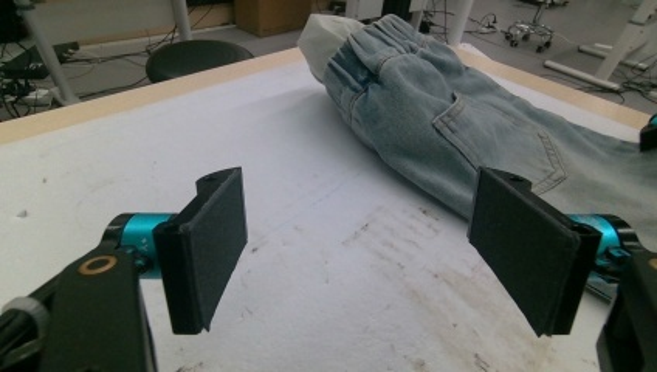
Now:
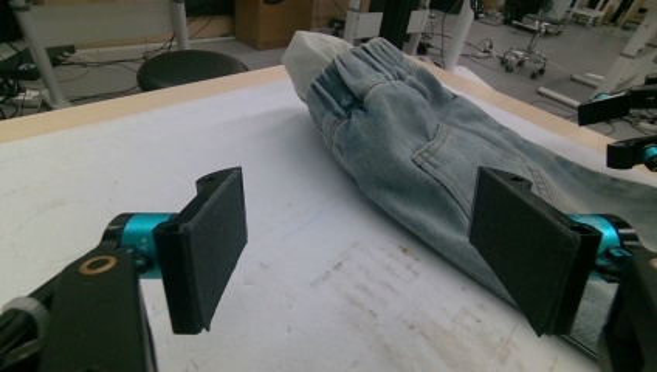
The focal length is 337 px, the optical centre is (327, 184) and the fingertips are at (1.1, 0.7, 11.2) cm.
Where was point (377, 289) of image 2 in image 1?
[402, 245]
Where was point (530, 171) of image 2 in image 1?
[541, 138]
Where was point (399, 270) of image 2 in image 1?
[421, 229]
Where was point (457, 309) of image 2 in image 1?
[476, 260]
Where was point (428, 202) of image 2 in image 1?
[445, 166]
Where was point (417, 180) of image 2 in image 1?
[434, 146]
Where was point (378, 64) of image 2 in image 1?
[390, 39]
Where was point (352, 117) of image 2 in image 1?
[369, 90]
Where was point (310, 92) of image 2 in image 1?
[327, 70]
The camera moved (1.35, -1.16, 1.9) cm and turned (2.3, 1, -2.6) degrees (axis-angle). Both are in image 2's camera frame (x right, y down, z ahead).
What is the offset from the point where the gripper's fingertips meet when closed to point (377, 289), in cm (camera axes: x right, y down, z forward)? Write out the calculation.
In image 1: (402, 245)
Lens distortion: small
Without the rotation = (402, 245) rotated by (-2.3, -1, 2.6) degrees = (393, 262)
Shift in y = 262 − 289 = -27 px
Pixels from centre = 262 − 184 = 78 px
Depth = (focal length × move down − pixels from centre × move ahead) ÷ shift = (337 × (-1.16) − 78 × 1.9) ÷ (-27) = (-390.92 − 148.2) ÷ (-27) = -539.12 ÷ (-27) = 20.0 cm
Right of the camera = (x − centre x) × depth ÷ focal length = (377 − 327) × 20.0 ÷ 337 = 3.0 cm
Down from the camera = (y − centre y) × depth ÷ focal length = (289 − 184) × 20.0 ÷ 337 = 6.2 cm
From the fingertips = (right, down, depth) − fingertips = (3.0, 6.2, 20.0) − (1.1, 0.7, 11.2) = (1.9, 5.5, 8.8) cm
Between the fingers? no
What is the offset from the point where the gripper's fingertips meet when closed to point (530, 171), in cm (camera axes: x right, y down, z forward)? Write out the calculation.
In image 1: (541, 138)
Lens distortion: small
Without the rotation = (541, 138) rotated by (-2.3, -1, 2.6) degrees = (534, 162)
Shift in y = 162 − 171 = -9 px, too small to triangulate
Depth ≈ 28.6 cm
Right of the camera ≈ 17.4 cm
Down from the camera ≈ -1.1 cm
From the fingertips = (right, down, depth) − fingertips = (17.4, -1.1, 28.6) − (1.1, 0.7, 11.2) = (16.3, -1.8, 17.4) cm
Between the fingers? no
